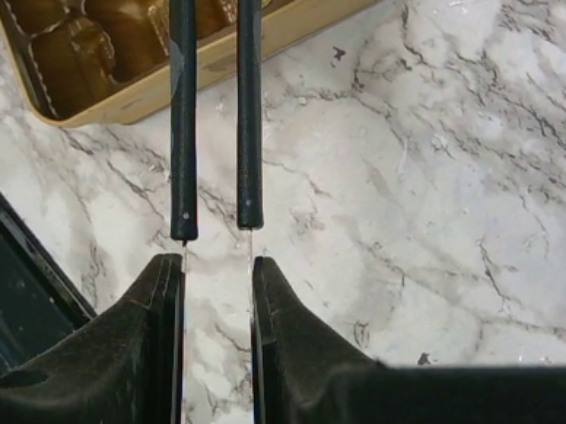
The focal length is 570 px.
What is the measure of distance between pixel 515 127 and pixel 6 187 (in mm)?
295

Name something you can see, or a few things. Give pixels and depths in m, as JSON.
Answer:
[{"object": "tray", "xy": [213, 61], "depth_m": 0.251}]

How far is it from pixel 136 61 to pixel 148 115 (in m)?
0.041

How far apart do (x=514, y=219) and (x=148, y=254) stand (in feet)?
0.633

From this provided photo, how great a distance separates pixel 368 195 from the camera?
0.916 feet

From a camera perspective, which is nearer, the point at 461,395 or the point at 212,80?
the point at 461,395

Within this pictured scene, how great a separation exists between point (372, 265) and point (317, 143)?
0.216 feet

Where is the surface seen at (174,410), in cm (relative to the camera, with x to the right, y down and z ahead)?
(-2.1, 3.8, 10.8)

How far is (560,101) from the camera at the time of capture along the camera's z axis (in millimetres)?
245

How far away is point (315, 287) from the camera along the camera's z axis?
296 mm

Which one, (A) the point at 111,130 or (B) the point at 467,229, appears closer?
(B) the point at 467,229

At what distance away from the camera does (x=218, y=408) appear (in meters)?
0.330

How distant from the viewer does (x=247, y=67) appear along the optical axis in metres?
0.125

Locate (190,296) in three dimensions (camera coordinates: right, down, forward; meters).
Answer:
(-0.053, 0.048, 0.322)

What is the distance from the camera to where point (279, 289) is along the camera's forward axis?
0.115 meters

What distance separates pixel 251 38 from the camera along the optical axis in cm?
12.5

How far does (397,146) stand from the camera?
270mm

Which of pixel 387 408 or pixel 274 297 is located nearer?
pixel 387 408
